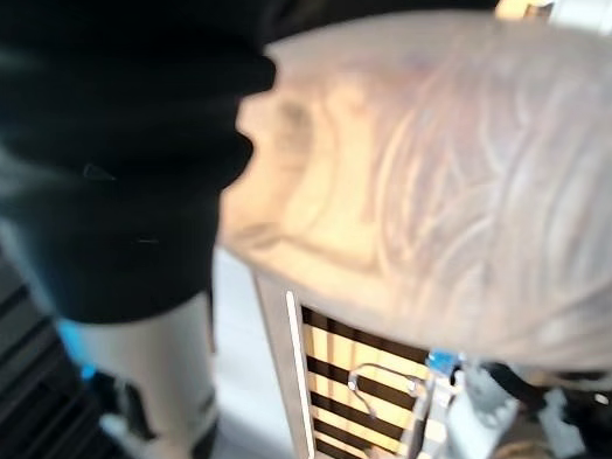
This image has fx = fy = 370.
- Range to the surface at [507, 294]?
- Around 10 centimetres
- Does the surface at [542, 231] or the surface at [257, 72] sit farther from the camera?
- The surface at [542, 231]
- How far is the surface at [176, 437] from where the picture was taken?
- Around 8 centimetres
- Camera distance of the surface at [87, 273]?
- Around 6 centimetres
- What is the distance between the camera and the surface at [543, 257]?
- Around 10 centimetres
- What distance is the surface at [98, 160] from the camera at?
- Around 5 centimetres
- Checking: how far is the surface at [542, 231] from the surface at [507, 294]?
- Around 2 centimetres
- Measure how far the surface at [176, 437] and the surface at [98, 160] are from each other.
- Around 6 centimetres
